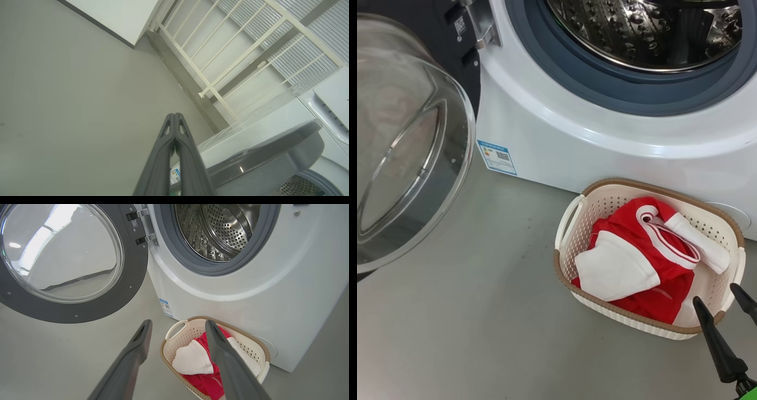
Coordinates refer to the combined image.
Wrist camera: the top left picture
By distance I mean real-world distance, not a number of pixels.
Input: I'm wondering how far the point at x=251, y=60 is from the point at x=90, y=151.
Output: Approximately 121.5 centimeters.
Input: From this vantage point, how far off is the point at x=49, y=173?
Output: The camera is 45.6 centimeters from the point at x=49, y=173.
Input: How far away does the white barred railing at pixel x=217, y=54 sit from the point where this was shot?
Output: Close to 116.5 centimeters.
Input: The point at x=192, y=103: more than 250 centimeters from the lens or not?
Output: No.
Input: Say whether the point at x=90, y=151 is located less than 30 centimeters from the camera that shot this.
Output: No.
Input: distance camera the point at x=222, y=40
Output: 113.1 centimeters or so.
